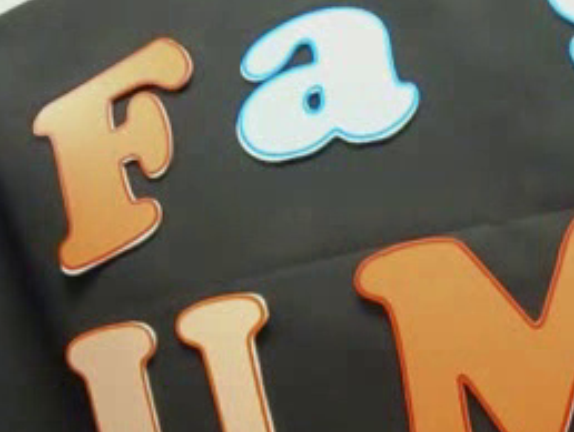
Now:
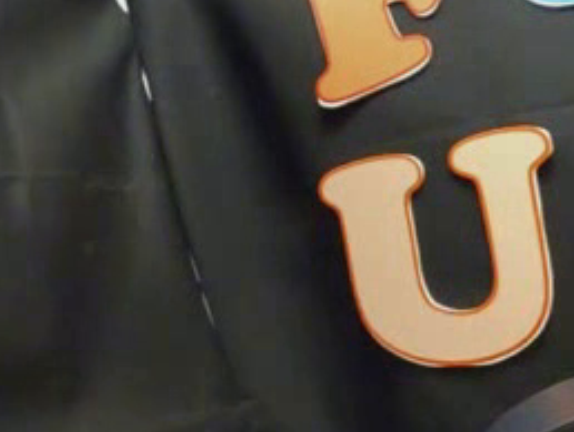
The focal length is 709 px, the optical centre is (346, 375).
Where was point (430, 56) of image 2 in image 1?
[160, 220]
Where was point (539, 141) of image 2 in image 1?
[255, 308]
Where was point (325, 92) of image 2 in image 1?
[67, 259]
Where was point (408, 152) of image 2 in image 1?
[141, 320]
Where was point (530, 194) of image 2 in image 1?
[250, 361]
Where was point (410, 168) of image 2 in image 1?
[143, 336]
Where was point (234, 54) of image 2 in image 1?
out of view
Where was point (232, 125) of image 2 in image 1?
out of view
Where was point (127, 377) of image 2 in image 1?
out of view
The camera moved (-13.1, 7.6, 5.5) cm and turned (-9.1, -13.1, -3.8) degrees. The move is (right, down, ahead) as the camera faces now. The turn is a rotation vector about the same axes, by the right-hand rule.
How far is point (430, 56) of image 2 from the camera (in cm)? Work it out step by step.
Same point in image 1: (160, 220)
Lens distortion: too large to triangulate
Depth ~ 83.5 cm
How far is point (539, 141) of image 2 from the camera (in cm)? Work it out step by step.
Same point in image 1: (255, 308)
Lens distortion: too large to triangulate
Depth ~ 76.9 cm
